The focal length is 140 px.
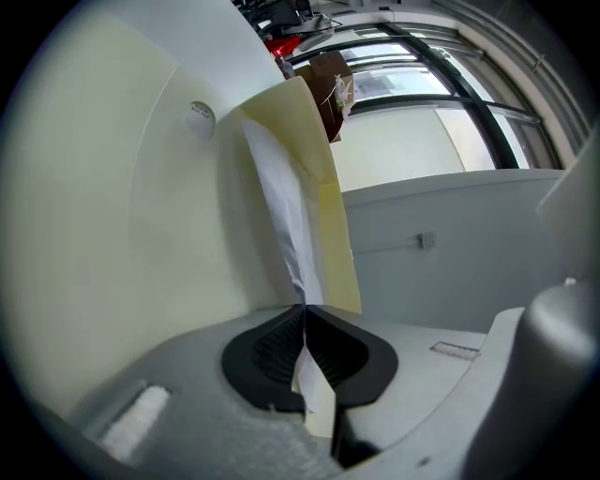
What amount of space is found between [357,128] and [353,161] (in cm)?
37.0

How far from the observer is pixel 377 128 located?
3.347 ft

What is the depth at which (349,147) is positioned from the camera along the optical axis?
111.9 centimetres

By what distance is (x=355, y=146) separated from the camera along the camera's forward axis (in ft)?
3.600

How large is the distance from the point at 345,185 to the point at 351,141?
0.450 metres

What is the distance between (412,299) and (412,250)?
291 millimetres

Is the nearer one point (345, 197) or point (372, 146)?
point (345, 197)

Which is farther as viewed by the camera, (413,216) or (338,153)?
(338,153)

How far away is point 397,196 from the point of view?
2.294 ft

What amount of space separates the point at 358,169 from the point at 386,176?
241 mm

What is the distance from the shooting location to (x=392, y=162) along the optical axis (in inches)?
38.67

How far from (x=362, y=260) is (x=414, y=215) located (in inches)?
15.86

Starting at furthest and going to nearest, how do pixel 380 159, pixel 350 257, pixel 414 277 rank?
pixel 380 159 > pixel 414 277 > pixel 350 257

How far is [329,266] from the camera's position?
235 millimetres

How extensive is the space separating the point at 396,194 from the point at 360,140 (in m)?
0.744

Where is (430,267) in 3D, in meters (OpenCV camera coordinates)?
(0.740, 0.174, 0.637)

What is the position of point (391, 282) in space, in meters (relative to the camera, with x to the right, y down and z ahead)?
(0.518, 0.262, 0.718)

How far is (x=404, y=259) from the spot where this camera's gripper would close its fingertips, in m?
0.825

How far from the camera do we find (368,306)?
0.758 meters

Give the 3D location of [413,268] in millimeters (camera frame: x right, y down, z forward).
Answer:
(640, 179, 675)

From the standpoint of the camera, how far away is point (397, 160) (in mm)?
967

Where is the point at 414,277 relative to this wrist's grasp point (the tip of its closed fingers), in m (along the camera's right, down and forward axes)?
(0.641, 0.175, 0.560)

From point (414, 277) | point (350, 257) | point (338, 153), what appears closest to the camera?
point (350, 257)

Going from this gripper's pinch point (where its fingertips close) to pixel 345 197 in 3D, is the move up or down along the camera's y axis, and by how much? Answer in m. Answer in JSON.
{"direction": "up", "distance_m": 0.289}

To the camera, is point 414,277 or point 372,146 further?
point 372,146

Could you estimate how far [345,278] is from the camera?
22.9 centimetres
